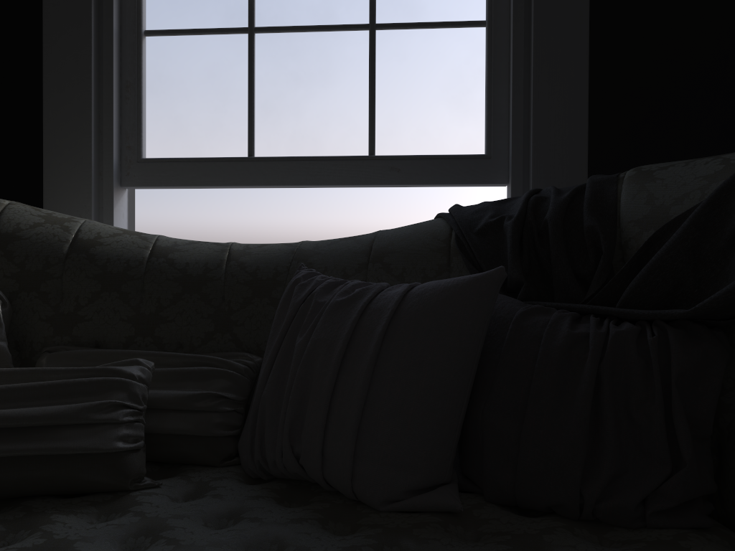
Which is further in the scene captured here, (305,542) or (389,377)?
(389,377)

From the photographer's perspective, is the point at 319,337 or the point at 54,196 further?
the point at 54,196

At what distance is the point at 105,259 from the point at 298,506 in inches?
34.2

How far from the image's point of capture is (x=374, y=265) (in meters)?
1.59

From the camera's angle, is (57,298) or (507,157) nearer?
(57,298)

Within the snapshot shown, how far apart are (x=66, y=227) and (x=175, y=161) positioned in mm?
614

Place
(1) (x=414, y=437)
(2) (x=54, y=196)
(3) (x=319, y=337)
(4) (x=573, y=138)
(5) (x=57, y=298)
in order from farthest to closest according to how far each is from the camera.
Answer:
(2) (x=54, y=196), (4) (x=573, y=138), (5) (x=57, y=298), (3) (x=319, y=337), (1) (x=414, y=437)

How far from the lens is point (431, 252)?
1.57 m

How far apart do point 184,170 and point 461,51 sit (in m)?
1.05

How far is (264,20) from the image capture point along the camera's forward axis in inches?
88.3

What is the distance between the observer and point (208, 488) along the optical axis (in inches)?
48.8

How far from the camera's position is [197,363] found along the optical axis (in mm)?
1465

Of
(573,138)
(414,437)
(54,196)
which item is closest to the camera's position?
(414,437)

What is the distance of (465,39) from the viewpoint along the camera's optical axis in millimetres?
2184

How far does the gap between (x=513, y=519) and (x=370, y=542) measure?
0.26m

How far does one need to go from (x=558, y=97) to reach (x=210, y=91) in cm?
120

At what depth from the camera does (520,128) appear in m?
2.09

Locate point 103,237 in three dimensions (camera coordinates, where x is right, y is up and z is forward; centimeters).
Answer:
(-71, 14, 171)

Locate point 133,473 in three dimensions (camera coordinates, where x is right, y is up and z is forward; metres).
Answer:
(-0.44, -0.35, 1.19)

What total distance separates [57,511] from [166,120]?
1551 mm

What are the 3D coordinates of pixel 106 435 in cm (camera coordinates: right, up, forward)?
(-49, -28, 119)

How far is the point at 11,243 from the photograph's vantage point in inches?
64.7

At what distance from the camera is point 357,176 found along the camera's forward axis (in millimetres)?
2195
